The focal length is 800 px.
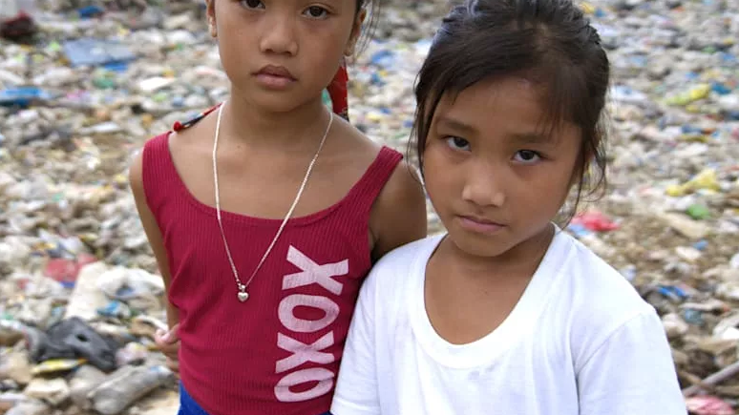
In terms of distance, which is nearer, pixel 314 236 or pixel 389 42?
pixel 314 236

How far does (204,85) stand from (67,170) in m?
1.63

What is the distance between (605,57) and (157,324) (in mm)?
2163

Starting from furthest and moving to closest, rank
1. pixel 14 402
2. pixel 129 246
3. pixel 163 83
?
pixel 163 83, pixel 129 246, pixel 14 402

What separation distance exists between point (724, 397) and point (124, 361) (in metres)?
1.89

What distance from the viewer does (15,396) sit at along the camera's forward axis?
2378 millimetres

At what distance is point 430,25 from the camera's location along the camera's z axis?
8.28 m

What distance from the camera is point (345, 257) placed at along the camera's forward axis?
3.80ft

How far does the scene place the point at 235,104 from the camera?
1234 millimetres

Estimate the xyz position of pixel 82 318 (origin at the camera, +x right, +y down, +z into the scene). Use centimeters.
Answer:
(-103, 40, 279)

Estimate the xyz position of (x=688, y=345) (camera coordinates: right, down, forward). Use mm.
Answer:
(1067, 463, 2870)

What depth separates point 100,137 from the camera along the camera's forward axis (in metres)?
4.62

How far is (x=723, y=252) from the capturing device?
11.9 feet

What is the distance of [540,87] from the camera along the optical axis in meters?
0.96

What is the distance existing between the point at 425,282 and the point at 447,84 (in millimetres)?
273

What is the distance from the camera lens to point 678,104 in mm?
5712

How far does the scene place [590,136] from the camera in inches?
40.3

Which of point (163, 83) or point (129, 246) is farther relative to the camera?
point (163, 83)

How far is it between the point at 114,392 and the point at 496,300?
1702mm

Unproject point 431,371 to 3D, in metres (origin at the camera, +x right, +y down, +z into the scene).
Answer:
(0.07, 0.21, 1.03)

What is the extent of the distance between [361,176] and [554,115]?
12.8 inches

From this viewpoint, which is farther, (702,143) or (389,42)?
(389,42)

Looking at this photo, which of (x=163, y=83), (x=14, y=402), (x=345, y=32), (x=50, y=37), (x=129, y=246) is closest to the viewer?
(x=345, y=32)
